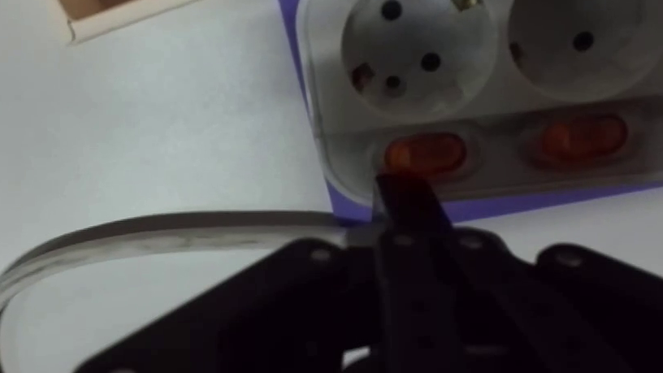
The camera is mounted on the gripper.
How far back from the lens is the surface at (x=565, y=11)?
[A] 0.165 metres
[B] 0.115 metres
[C] 0.080 metres
[D] 0.056 metres

[A] 0.165 metres

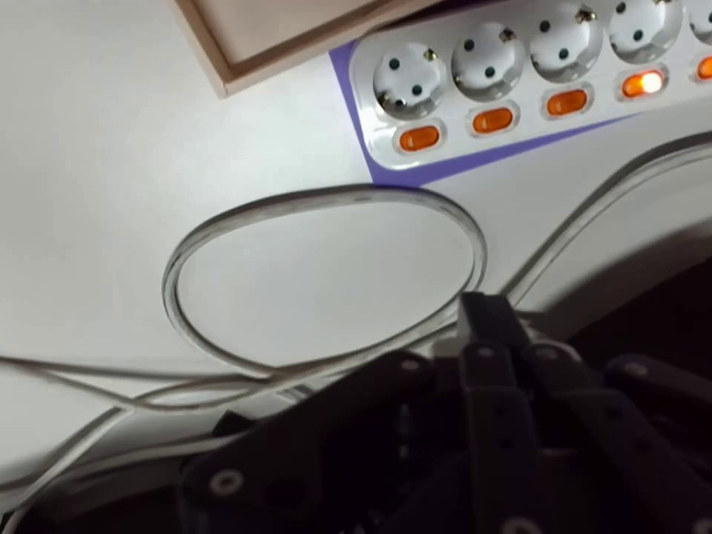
How far back from the lens is the surface at (x=153, y=409)?
[A] 1.194 metres
[B] 0.428 metres
[C] 0.715 metres

[B] 0.428 metres

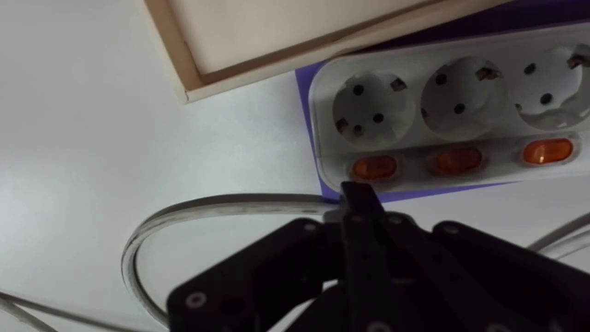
How far back from the lens is the surface at (x=331, y=18)?
[A] 0.029 metres
[B] 0.054 metres
[C] 0.185 metres
[D] 0.100 metres

[C] 0.185 metres

